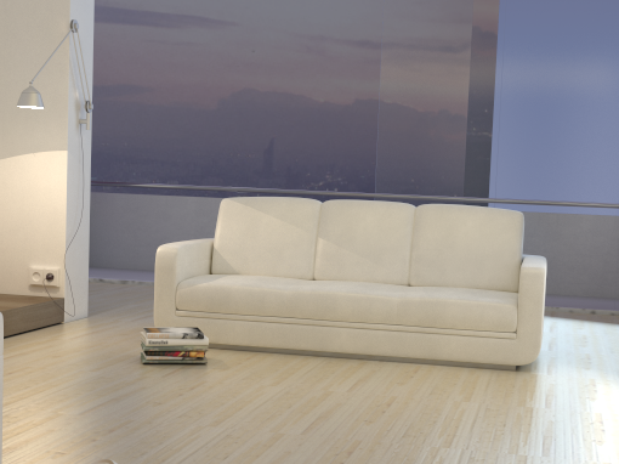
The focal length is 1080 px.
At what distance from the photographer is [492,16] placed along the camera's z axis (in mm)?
8725

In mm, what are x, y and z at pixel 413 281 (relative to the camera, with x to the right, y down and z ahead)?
(611, 290, 6316)

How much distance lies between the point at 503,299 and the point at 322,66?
937 centimetres

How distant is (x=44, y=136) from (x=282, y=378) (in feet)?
8.47

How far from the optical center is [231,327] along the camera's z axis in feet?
19.6

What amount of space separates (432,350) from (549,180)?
11.0 feet

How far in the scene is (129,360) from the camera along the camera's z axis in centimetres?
555

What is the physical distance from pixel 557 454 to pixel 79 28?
4366 millimetres

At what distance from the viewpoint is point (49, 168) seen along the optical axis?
682 centimetres

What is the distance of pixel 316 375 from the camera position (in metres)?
5.30

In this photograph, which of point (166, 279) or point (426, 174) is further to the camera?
point (426, 174)

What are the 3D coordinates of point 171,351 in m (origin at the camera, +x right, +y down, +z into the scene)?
(-0.70, 0.61, 5.46)

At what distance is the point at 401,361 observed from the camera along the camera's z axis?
581cm

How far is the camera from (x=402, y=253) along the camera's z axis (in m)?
6.35

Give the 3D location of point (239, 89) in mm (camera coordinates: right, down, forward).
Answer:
(-907, -1853, 14163)

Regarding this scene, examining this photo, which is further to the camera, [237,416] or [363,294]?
[363,294]

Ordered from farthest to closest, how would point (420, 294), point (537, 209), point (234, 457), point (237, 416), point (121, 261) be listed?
point (121, 261) → point (537, 209) → point (420, 294) → point (237, 416) → point (234, 457)

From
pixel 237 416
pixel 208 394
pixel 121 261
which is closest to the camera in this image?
pixel 237 416

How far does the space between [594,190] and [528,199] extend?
0.52m

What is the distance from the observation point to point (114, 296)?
333 inches

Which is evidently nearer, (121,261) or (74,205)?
(74,205)

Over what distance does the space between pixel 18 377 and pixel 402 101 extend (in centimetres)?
479

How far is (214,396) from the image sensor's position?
469 cm
